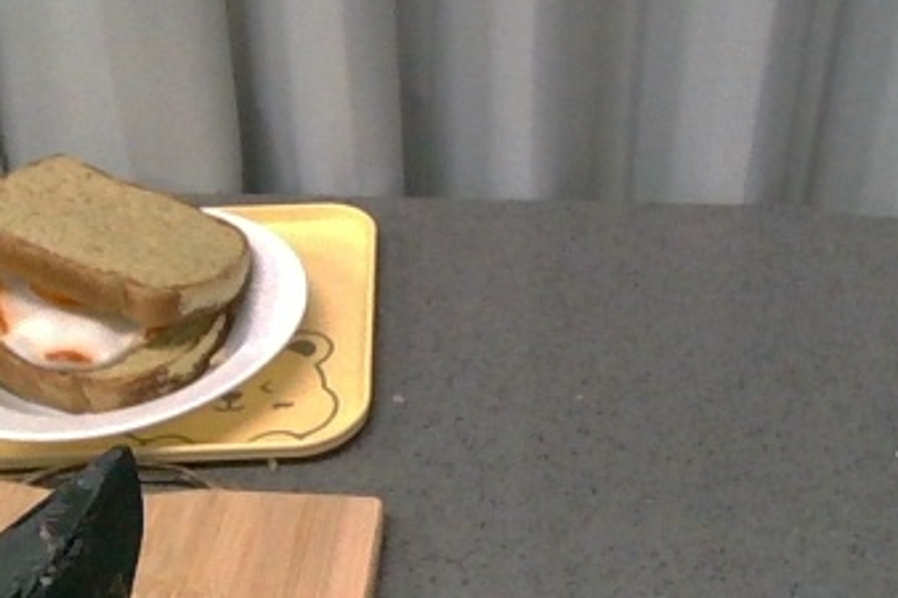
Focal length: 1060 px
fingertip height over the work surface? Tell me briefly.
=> The tool tip's height over the work surface is 0.269m.
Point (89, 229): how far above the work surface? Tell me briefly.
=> Point (89, 229) is 0.085m above the work surface.
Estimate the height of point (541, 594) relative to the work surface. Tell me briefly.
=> Relative to the work surface, the height of point (541, 594) is 0.000m.
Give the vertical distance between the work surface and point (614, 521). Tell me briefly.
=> Relative to the work surface, the height of point (614, 521) is 0.000m.
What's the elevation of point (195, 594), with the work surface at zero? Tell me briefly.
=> Point (195, 594) is 0.024m above the work surface.
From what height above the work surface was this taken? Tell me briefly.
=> The camera is 0.339m above the work surface.
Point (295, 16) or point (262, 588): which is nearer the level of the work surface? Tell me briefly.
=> The one that's lower is point (262, 588).
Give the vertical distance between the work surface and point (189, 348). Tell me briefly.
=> Measured up from the work surface, point (189, 348) is at 0.042m.
